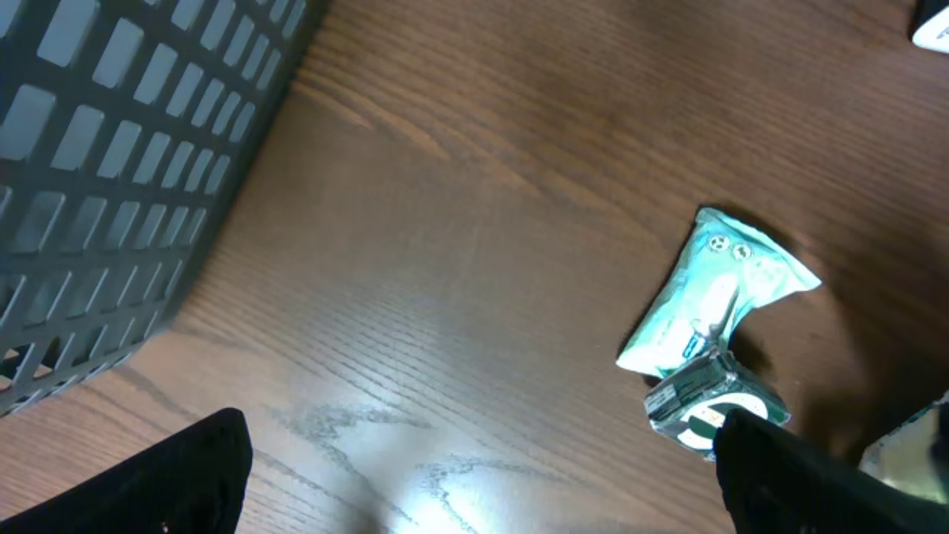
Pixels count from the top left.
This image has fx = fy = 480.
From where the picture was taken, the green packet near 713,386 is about 288mm away.
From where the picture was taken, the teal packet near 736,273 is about 310mm away.
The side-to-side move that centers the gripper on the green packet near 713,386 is 143mm right.
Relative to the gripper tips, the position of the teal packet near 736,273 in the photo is higher.
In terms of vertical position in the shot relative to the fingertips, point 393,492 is further down.
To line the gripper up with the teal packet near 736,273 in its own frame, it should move 168mm right and 67mm down.
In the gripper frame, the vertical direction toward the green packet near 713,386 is down.
